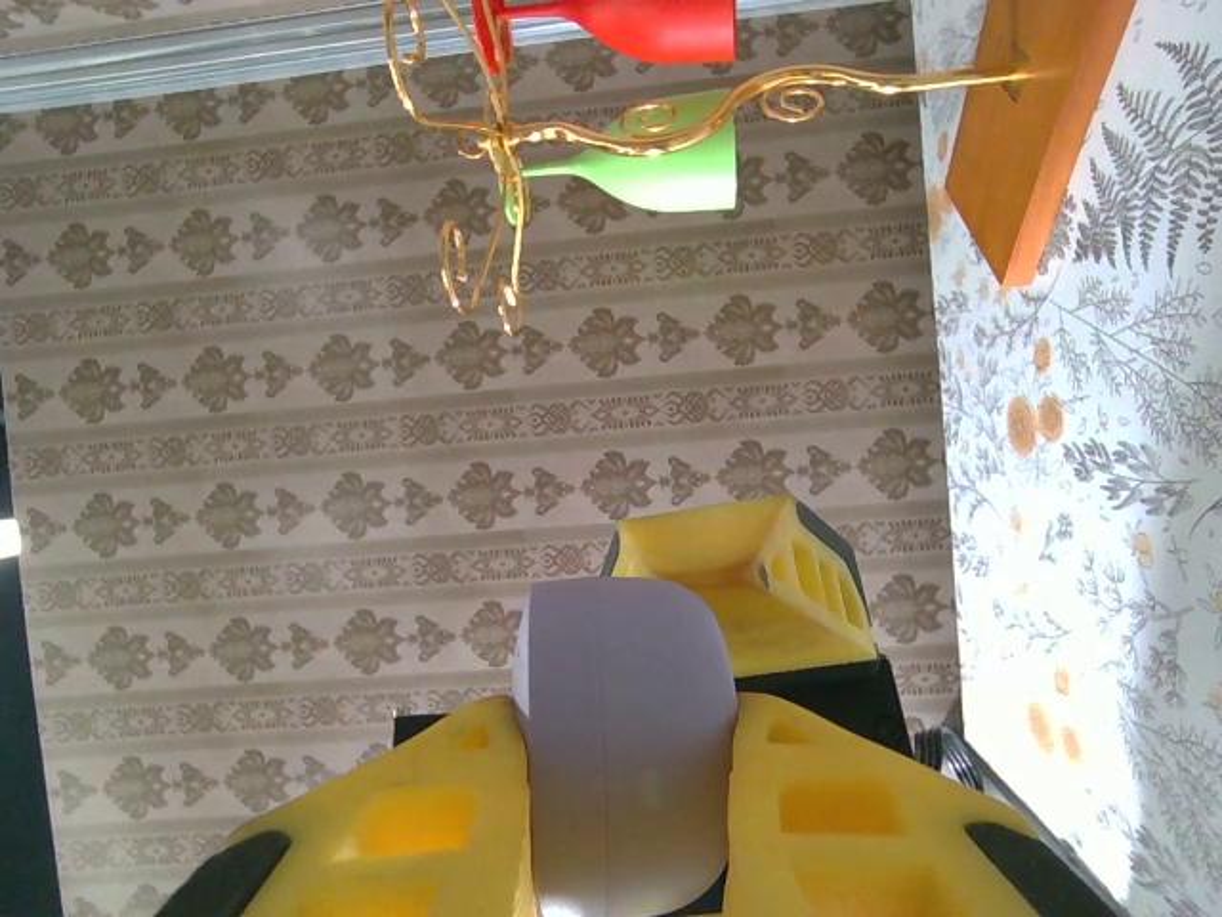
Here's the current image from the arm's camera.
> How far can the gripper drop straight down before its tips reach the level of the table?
9.3 inches
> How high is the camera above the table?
8.9 inches
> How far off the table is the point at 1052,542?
0.0 inches
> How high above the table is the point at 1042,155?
0.7 inches
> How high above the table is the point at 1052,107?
0.6 inches
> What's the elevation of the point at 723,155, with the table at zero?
7.1 inches
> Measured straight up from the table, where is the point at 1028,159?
0.7 inches
